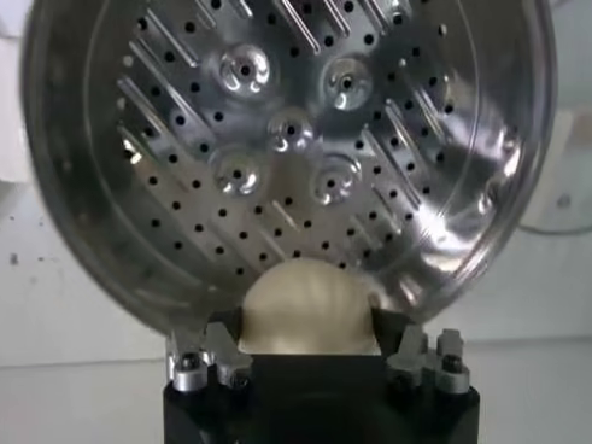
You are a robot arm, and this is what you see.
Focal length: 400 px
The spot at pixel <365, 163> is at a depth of 11.4 in.
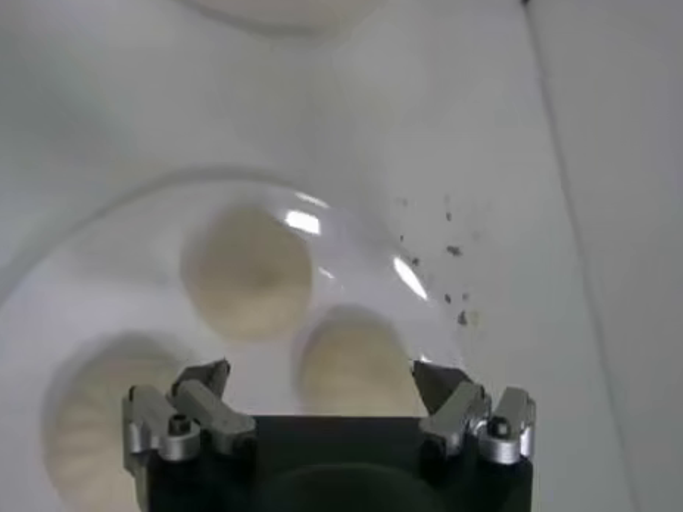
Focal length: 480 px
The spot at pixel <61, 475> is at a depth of 9.8 in.
